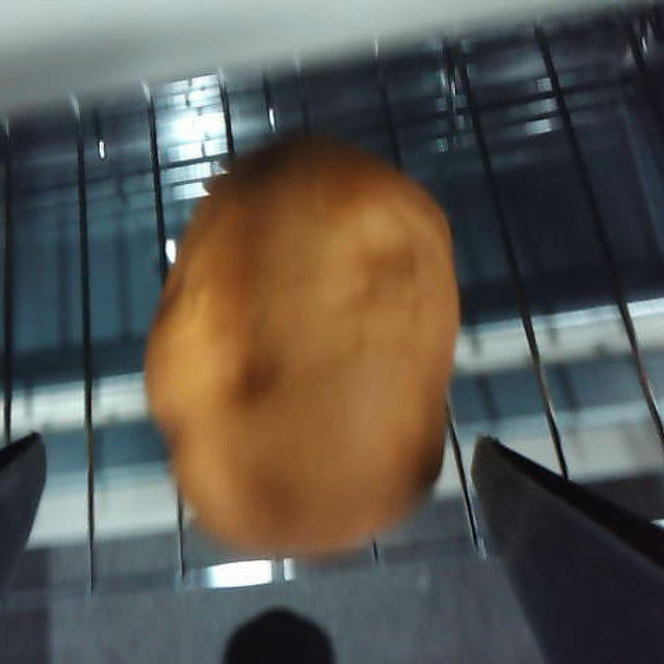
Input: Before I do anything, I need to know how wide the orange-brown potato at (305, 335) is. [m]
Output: 0.060 m.
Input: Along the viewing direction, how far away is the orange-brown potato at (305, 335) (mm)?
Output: 108 mm.
